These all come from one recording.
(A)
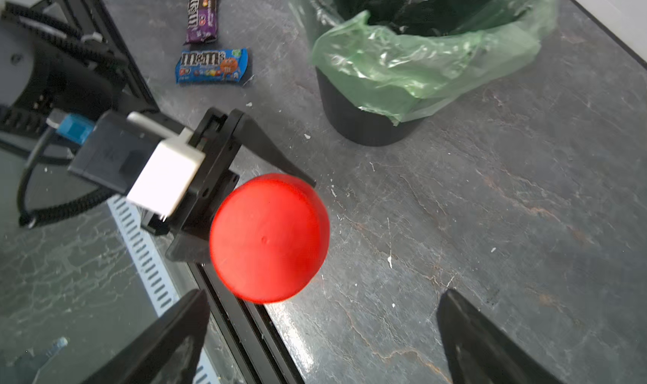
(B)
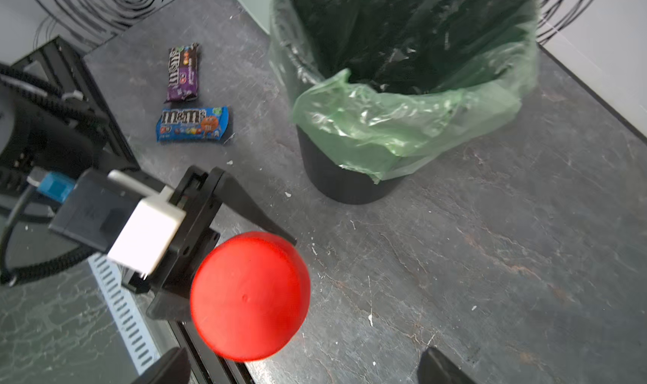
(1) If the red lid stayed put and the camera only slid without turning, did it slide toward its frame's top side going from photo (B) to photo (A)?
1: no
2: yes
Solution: 1
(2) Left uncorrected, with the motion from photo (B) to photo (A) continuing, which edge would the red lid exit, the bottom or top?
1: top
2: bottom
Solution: 1
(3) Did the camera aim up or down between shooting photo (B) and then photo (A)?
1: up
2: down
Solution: 2
